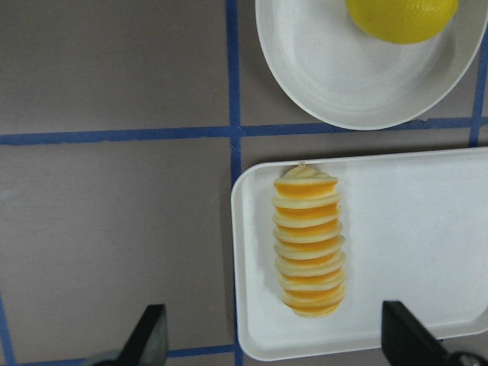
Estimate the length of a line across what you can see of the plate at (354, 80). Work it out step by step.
Physical size ≈ 17.6 cm
Edge pixels: (268, 64), (469, 64)
Size in pixels = 469 - 268 = 201 px
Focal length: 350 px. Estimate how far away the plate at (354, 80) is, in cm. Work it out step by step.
Depth = focal length · physical size / size in pixels = 350 · 17.6 / 201 = 30.6 cm
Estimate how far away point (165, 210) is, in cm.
33.8
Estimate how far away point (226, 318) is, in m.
0.378
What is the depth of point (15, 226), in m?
0.326
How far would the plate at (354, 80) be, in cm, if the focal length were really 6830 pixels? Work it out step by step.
Depth = focal length · physical size / size in pixels = 6830 · 17.6 / 201 = 598.0 cm
